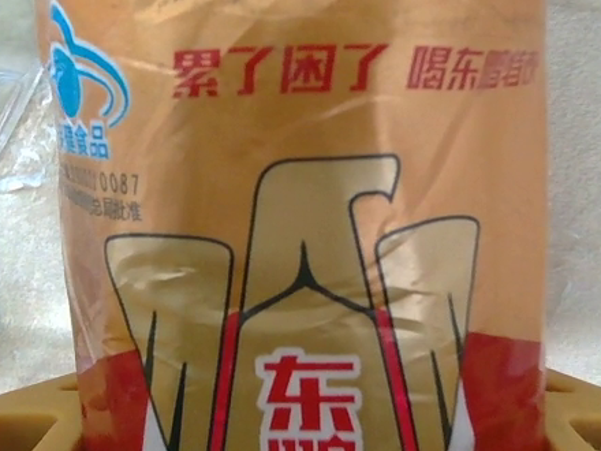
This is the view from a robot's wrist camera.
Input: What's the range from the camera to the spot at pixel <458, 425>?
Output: 6.0 cm
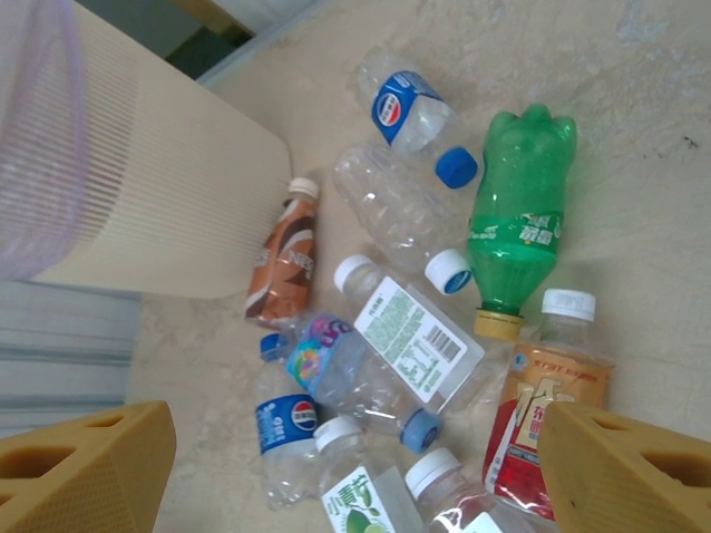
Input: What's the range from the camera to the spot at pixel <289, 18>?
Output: 63.1 cm
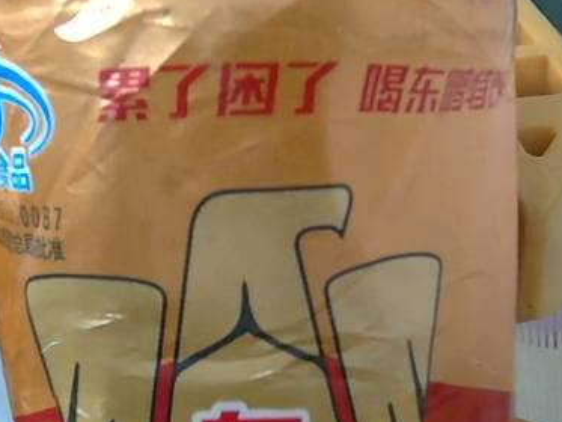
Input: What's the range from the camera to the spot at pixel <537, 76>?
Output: 9.0 cm
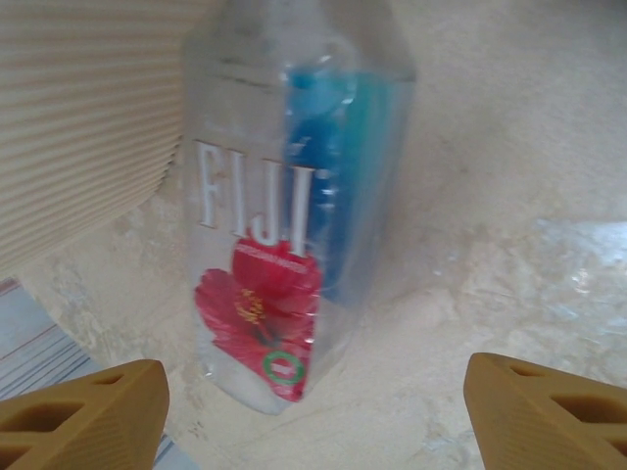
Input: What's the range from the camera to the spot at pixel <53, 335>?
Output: 36.8 cm
